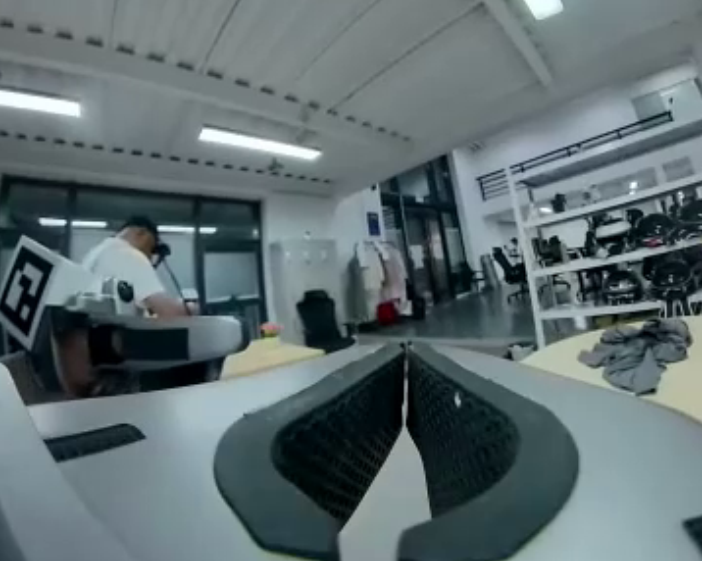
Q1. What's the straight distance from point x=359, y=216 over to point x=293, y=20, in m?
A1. About 4.06 m

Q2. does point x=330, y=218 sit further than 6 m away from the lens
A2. No

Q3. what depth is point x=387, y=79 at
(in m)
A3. About 2.17 m

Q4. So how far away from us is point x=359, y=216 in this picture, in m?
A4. About 5.44 m

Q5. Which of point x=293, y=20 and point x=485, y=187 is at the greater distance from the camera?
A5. Point x=485, y=187

